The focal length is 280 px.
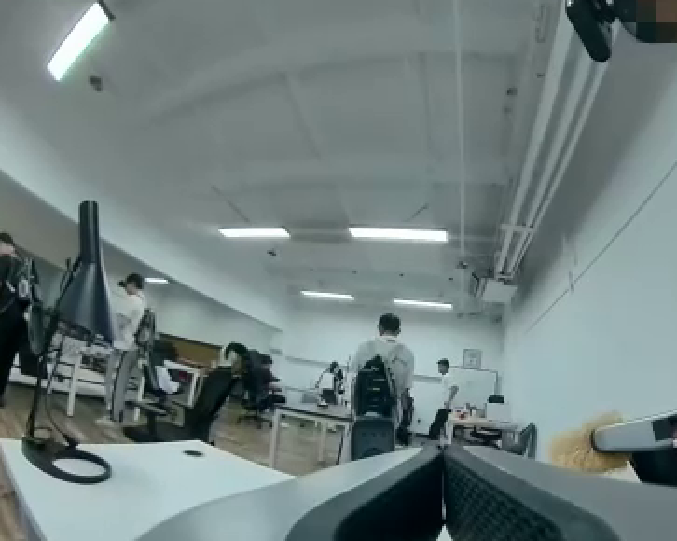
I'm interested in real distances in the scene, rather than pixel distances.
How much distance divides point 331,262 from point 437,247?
2.335 m

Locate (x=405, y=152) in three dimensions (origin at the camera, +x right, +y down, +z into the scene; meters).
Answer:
(0.745, -1.459, 3.304)

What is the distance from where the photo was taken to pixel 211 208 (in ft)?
17.303

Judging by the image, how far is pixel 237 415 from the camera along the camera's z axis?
206.82 inches

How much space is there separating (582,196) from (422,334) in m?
4.298

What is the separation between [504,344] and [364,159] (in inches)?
176.90

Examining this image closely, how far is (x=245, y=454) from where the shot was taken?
302.1cm

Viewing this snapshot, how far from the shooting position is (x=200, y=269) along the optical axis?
5519 millimetres

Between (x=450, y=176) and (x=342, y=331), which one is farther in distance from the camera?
(x=342, y=331)

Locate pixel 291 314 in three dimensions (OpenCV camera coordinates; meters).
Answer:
(-1.073, 0.975, 6.599)

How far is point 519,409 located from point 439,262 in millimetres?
2976

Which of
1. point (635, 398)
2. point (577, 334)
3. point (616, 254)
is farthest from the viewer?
point (577, 334)

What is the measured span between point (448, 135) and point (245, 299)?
5265 millimetres

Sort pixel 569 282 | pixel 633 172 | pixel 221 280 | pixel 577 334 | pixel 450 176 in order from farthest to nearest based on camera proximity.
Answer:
1. pixel 221 280
2. pixel 450 176
3. pixel 569 282
4. pixel 577 334
5. pixel 633 172

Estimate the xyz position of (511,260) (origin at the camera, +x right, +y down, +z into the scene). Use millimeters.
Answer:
(2202, -186, 3184)

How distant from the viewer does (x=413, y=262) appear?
17.329 ft

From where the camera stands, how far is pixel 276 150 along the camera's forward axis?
389.5cm

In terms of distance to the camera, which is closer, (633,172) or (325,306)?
(633,172)

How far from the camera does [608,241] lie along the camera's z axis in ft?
4.609

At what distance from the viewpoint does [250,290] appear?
659.7cm

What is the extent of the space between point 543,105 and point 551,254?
202.4 cm

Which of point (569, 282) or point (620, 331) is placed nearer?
point (620, 331)

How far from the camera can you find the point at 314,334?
6.243 metres
